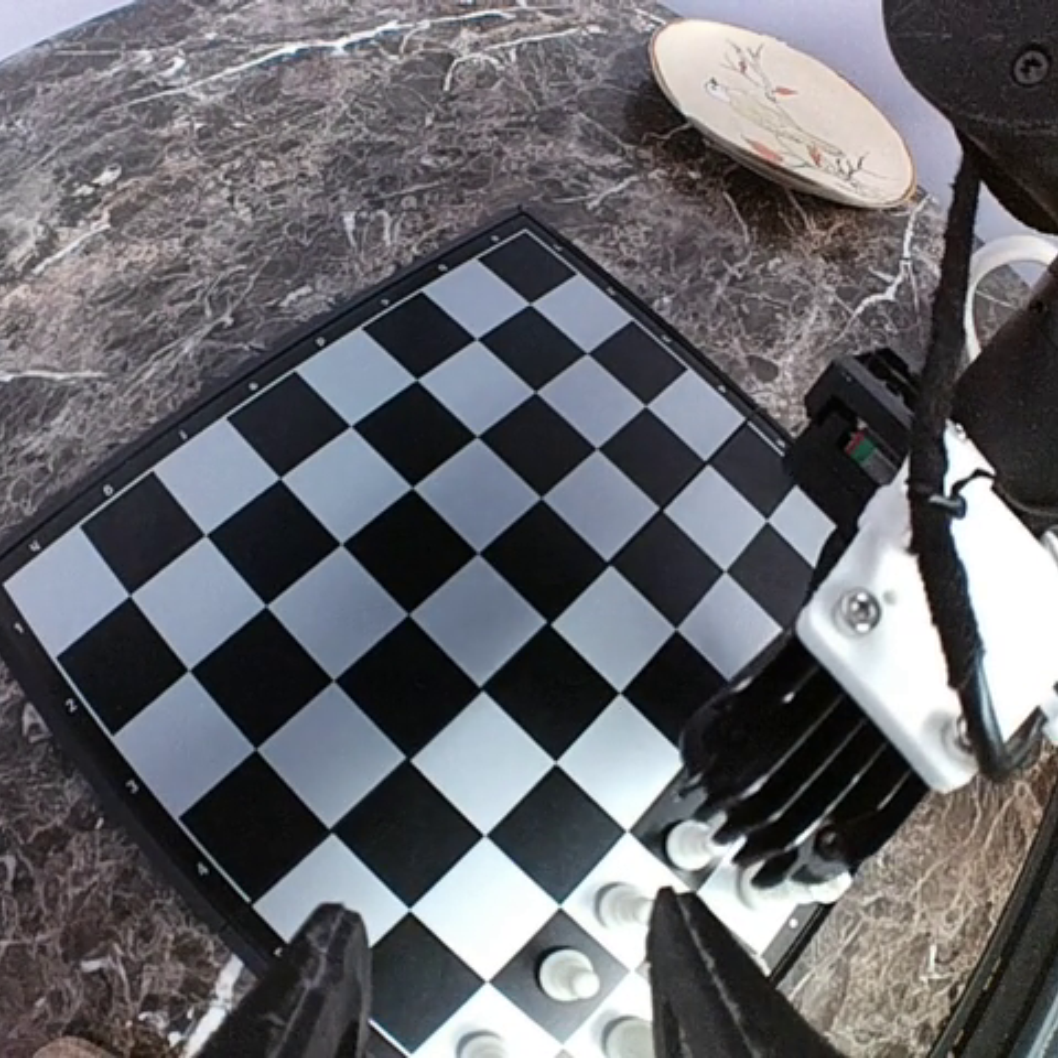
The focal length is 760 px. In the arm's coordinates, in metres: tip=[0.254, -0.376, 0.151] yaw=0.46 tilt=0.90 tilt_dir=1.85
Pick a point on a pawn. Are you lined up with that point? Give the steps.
Pawn: pixel (567, 975)
Where the gripper would land if lowered vertically: (411, 904)
Error right in the picture ≈ 0.044 m
Error up in the picture ≈ -0.022 m
Picture right, in the arm's axes = (cos(yaw), sin(yaw)) = (cos(0.46), sin(0.46)) = (0.896, 0.444)
Picture up, in the arm's axes = (-sin(yaw), cos(yaw)) = (-0.444, 0.896)
Move = error right × picture right + error up × picture up = 0.044 × (0.896, 0.444) + (-0.022) × (-0.444, 0.896) = (0.049, 0.000) m
Goal = tip + move = (0.254, -0.376) + (0.049, 0.000) = (0.303, -0.376) m
Length of the move = √(0.049² + 0.000²) = 0.049 m
Lined up (within 0.02 m)? 0.049 ≥ 0.02, so no
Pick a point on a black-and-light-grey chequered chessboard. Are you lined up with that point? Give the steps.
Black-and-light-grey chequered chessboard: pixel (382, 629)
Where the gripper would land if lowered vertically: (411, 904)
Error right in the picture ≈ -0.011 m
Error up in the picture ≈ 0.084 m
Picture right, in the arm's axes = (cos(yaw), sin(yaw)) = (cos(0.46), sin(0.46)) = (0.896, 0.444)
Picture up, in the arm's axes = (-sin(yaw), cos(yaw)) = (-0.444, 0.896)
Move = error right × picture right + error up × picture up = -0.011 × (0.896, 0.444) + 0.084 × (-0.444, 0.896) = (-0.047, 0.070) m
Goal = tip + move = (0.254, -0.376) + (-0.047, 0.070) = (0.207, -0.306) m
Length of the move = √((-0.047)² + 0.070²) = 0.084 m
Lined up (within 0.02 m)? 0.084 ≥ 0.02, so no
